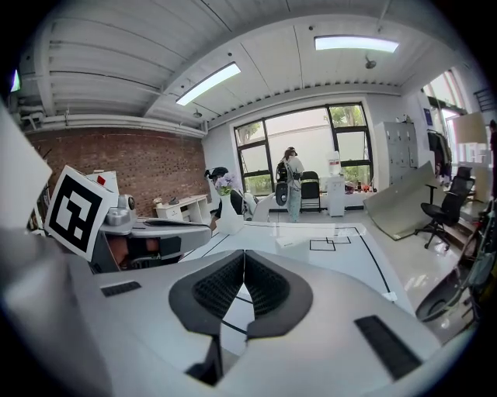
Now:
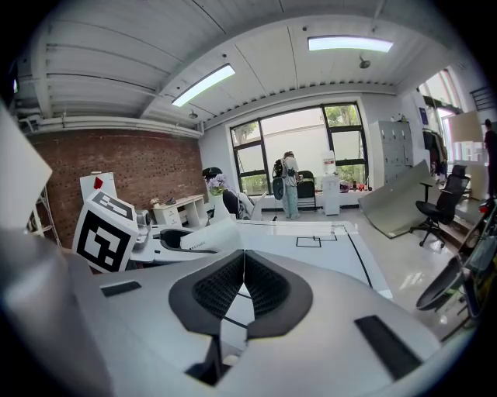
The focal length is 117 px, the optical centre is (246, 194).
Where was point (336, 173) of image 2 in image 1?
[341, 174]
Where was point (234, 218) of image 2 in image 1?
[241, 219]
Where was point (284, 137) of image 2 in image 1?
[289, 137]
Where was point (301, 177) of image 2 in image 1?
[306, 177]
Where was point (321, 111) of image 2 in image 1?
[325, 111]
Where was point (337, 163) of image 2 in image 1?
[342, 163]
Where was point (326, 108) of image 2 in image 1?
[331, 108]
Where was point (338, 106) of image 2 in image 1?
[342, 106]
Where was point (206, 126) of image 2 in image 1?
[210, 125]
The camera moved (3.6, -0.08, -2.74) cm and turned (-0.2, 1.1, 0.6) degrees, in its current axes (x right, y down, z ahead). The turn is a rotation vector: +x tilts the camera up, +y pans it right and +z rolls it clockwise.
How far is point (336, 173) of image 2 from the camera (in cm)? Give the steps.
Match in image 1: (341, 174)
Lens distortion: too large to triangulate
Depth ≈ 203.2 cm
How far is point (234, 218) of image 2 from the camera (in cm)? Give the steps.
Match in image 1: (241, 219)
Lens distortion: small
Without the rotation = (241, 219) rotated by (0.2, -1.1, -0.6) degrees = (239, 219)
Disparity in x = 239 - 234 = 5 px, too small to triangulate
Depth ≈ 71.6 cm
